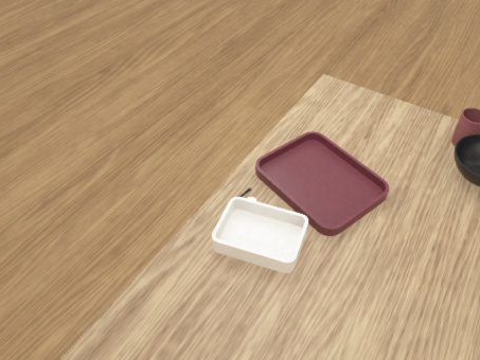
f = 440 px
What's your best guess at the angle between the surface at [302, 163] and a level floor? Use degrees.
0

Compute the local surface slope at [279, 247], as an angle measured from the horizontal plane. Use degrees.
0

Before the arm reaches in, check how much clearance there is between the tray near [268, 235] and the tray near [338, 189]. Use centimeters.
1.3

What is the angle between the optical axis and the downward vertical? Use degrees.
44

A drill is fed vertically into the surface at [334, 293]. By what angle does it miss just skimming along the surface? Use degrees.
90

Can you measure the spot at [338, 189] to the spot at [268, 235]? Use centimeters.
19.5

